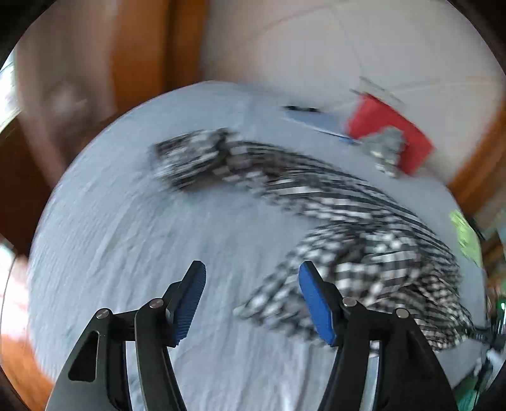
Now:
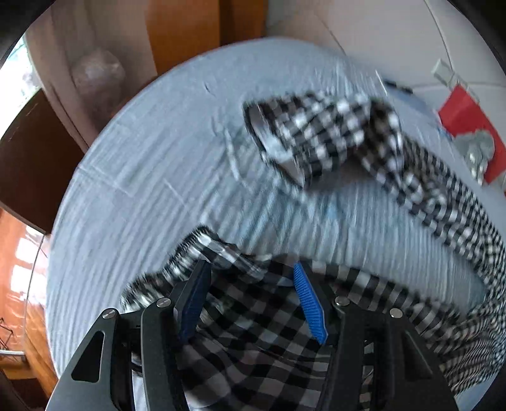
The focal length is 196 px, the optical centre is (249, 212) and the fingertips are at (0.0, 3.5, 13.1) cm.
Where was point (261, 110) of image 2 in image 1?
[157, 149]
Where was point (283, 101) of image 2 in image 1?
[170, 142]
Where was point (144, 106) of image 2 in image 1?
[95, 149]
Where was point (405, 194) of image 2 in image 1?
[252, 185]
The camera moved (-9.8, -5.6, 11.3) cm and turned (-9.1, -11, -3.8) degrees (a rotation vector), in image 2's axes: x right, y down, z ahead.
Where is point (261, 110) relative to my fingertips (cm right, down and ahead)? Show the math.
Match in image 1: (157, 149)
Lens distortion: too large to triangulate
Depth by eye ≈ 16.5 cm
Right of the camera ≈ 1.1 cm
Down from the camera ≈ -9.5 cm
From the fingertips = (right, down, depth) − fingertips = (1.1, -9.5, 16.5) − (0.0, 3.5, 13.1) = (1.1, -13.0, 3.4) cm
Between the fingers? no
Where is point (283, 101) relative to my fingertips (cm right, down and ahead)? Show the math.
Match in image 1: (170, 142)
Lens distortion: too large to triangulate
Depth by eye ≈ 16.8 cm
Right of the camera ≈ 3.4 cm
Down from the camera ≈ -10.9 cm
From the fingertips = (right, down, depth) − fingertips = (3.4, -10.9, 16.8) − (0.0, 3.5, 13.1) = (3.4, -14.4, 3.7) cm
Between the fingers? no
